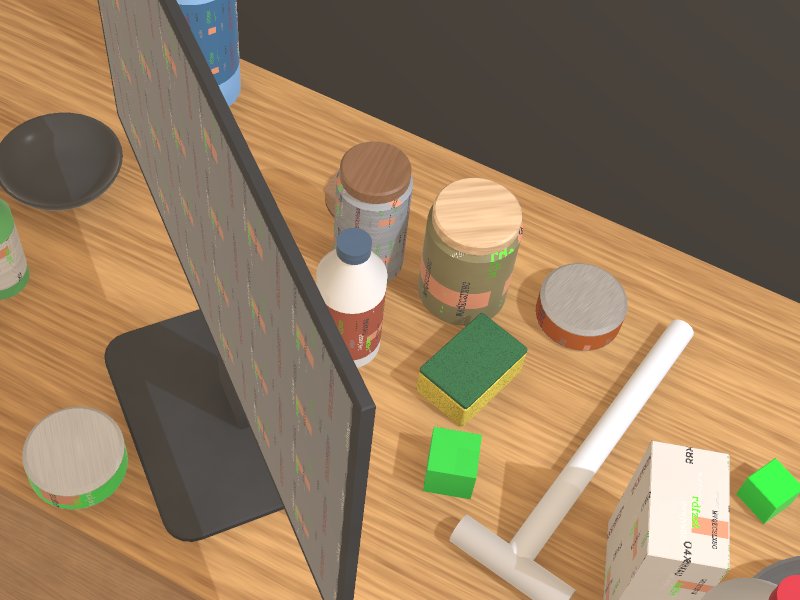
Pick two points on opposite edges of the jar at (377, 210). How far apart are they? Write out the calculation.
Real size: about 6.7 cm
Edge pixels: (335, 205), (408, 214)
Size in the image = sqrt((408 - 335)^2 + (214 - 205)^2) = 74 px
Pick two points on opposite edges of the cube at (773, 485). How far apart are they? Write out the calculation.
Real size: about 4.8 cm
Edge pixels: (749, 508), (789, 472)
Size in the image = sqrt((789 - 749)^2 + (508 - 472)^2) = 54 px
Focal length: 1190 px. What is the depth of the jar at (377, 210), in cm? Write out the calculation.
Depth = focal length * real size / size in the image = 1190 * 6.7 / 74 = 107.7 cm
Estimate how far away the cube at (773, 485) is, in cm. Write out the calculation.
Depth = focal length * real size / size in the image = 1190 * 4.8 / 54 = 105.8 cm
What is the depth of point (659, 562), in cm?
87.5
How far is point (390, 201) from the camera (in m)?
1.069
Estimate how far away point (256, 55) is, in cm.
178.7
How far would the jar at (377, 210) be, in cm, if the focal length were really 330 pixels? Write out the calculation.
Depth = focal length * real size / size in the image = 330 * 6.7 / 74 = 29.9 cm
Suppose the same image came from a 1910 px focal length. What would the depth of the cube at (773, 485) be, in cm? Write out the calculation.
Depth = focal length * real size / size in the image = 1910 * 4.8 / 54 = 169.8 cm
